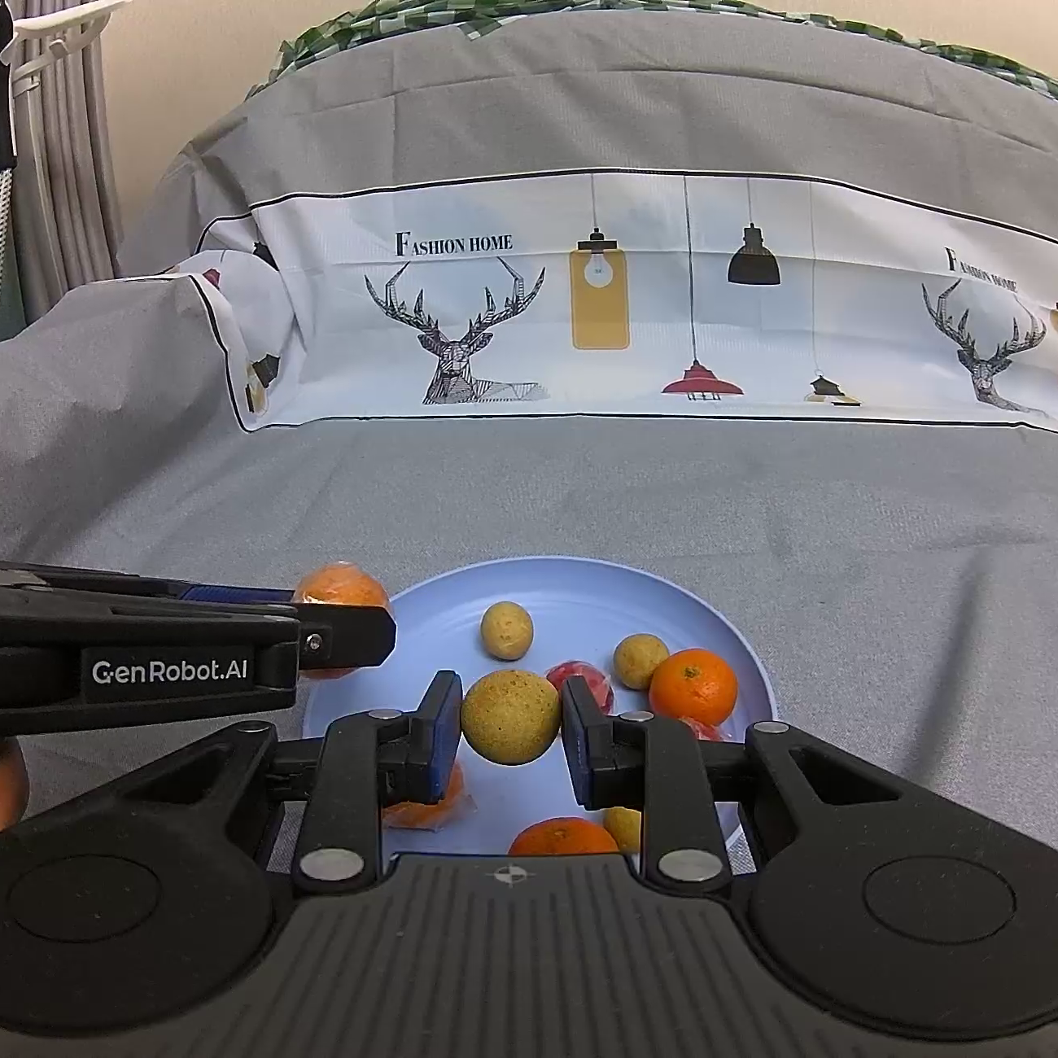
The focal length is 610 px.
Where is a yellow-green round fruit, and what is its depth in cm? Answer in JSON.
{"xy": [511, 710], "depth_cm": 12.7}
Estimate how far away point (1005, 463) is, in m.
0.425
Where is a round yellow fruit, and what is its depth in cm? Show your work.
Pixel: (638, 655)
Edges: (621, 682), (652, 636)
Size in pixels = √((652 − 621)² + (682 − 636)²) = 55 px
Actual size ≈ 2.6 cm
Depth = focal length × actual size ÷ size in pixels = 610 × 2.6 ÷ 55 = 28.8 cm
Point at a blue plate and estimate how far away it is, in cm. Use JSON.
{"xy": [583, 604], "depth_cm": 31.8}
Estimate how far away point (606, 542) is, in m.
0.381
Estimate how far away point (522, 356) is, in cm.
62.4
